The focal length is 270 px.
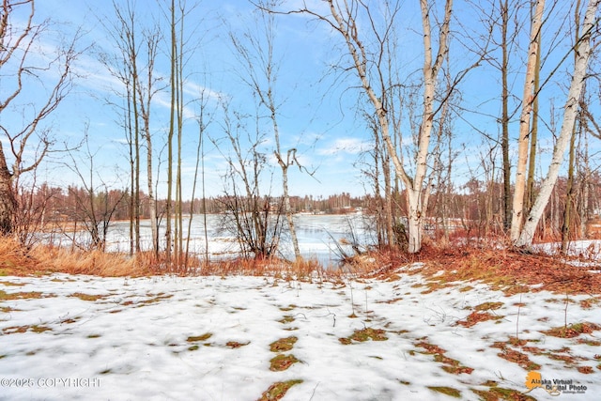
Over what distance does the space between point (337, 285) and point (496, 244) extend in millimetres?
3062

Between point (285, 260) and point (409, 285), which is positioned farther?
point (285, 260)

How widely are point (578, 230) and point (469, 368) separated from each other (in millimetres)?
11505

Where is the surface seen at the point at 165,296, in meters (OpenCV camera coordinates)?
(-1.77, 1.26, 3.50)

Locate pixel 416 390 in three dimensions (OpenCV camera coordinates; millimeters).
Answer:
(630, 1031, 1450)

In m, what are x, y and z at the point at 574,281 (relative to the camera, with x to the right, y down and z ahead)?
(2.94, 0.87, 2.86)

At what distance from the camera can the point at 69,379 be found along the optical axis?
1416 millimetres

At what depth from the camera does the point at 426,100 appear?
5496mm

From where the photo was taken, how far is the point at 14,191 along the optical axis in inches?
245

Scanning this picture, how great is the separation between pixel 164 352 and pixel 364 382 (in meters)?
1.33

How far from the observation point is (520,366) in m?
1.65

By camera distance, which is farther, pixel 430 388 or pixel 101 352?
pixel 101 352

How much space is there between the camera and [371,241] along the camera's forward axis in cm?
1152

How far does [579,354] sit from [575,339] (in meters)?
0.26

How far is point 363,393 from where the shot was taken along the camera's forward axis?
1.41 m

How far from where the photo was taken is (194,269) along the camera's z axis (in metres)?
6.07

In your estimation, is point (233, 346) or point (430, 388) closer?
point (430, 388)

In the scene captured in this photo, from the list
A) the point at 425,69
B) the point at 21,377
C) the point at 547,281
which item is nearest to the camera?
the point at 21,377

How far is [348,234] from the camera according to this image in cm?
1223

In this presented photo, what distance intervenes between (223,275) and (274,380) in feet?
13.8

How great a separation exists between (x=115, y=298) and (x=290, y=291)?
7.47 ft

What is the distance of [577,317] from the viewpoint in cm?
215

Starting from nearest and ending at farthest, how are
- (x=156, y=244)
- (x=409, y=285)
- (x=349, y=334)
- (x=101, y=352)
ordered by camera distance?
(x=101, y=352)
(x=349, y=334)
(x=409, y=285)
(x=156, y=244)
